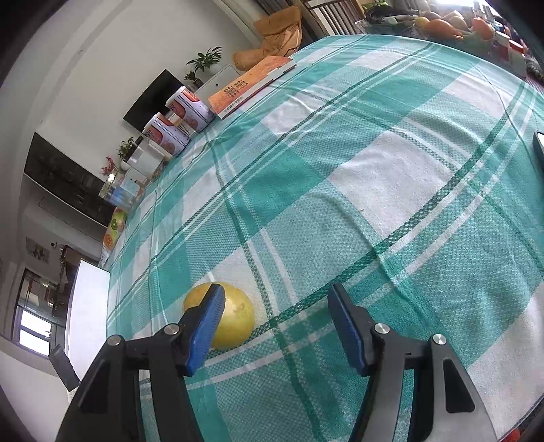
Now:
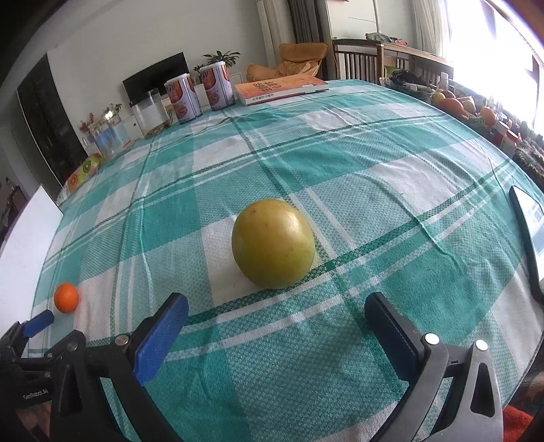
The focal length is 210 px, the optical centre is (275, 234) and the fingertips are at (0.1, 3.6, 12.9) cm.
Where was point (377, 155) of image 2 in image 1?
[340, 151]
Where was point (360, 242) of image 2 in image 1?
[302, 294]
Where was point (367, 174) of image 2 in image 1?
[322, 189]
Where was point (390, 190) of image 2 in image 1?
[347, 209]
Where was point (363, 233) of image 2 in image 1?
[307, 282]
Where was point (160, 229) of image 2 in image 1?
[170, 288]
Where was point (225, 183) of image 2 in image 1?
[204, 234]
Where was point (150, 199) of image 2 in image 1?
[160, 257]
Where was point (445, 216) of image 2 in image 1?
[424, 231]
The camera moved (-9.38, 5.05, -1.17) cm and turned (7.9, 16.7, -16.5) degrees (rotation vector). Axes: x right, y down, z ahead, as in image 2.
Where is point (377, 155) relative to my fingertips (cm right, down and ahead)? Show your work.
Match in image 1: (340, 151)
Lens distortion: too large to triangulate
Depth by eye ≈ 20.3 cm
Right of the camera ≈ 11.5 cm
Down from the camera ≈ -8.8 cm
Offset = (right, down, depth) - fingertips = (11.5, -8.8, 20.3) - (0.1, 3.6, 12.9) = (11.4, -12.4, 7.4) cm
Between the fingers? no
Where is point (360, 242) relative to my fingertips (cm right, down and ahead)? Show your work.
Match in image 1: (302, 294)
Lens distortion: small
Without the rotation = (302, 294) rotated by (-7.9, -16.7, 16.5) degrees = (217, 325)
Shift in x = 217 - 360 = -143 px
Pixels from centre = 217 - 275 = -58 px
Depth = (focal length × move right - pixels from centre × move ahead) / shift = (210 × (-9.38) - (-58) × (-1.17)) / (-143) = (-1969.8 - 67.86) / (-143) = -2037.66 / (-143) = 14.2 cm
Right of the camera ≈ 6.2 cm
Down from the camera ≈ 0.6 cm
Offset = (right, down, depth) - fingertips = (6.2, 0.6, 14.2) - (0.1, 3.6, 12.9) = (6.1, -3.0, 1.3) cm
Between the fingers? no
